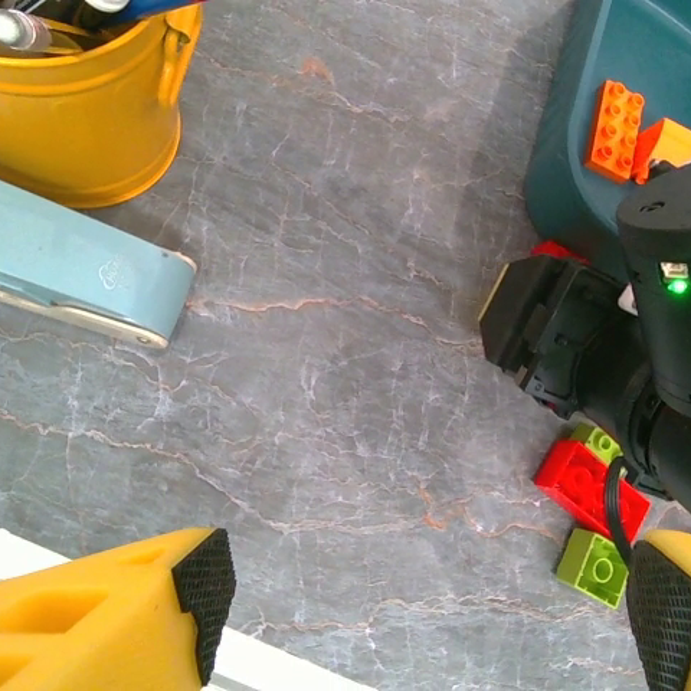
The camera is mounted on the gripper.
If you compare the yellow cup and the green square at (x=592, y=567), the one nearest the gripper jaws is the yellow cup.
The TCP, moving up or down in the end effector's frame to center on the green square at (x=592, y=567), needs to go 6.9 in down.
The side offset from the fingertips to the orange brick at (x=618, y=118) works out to 4.9 in right.
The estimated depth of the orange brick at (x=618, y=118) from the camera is 14.8 in.
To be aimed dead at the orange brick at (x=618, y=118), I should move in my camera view up.
